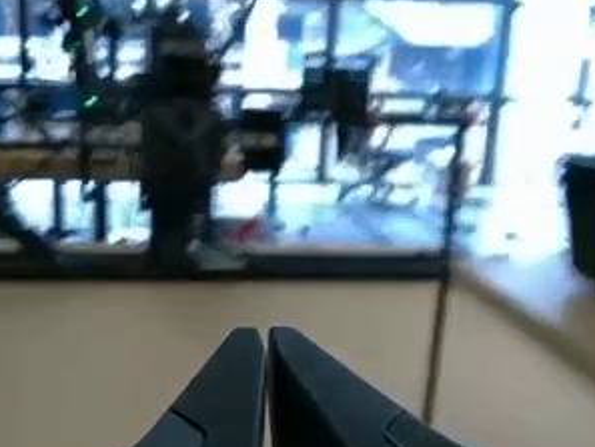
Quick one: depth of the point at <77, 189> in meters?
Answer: Depth: 1.59 metres.
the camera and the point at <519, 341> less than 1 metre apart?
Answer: yep
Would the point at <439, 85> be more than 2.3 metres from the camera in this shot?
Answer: yep
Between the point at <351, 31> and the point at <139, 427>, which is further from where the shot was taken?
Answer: The point at <351, 31> sits farther back.
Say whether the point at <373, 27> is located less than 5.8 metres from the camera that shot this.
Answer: yep
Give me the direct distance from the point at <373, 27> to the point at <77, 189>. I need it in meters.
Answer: ~2.72 metres
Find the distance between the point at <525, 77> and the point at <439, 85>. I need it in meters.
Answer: About 0.52 metres apart.
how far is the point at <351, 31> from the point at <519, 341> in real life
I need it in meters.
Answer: They're about 3.45 metres apart.
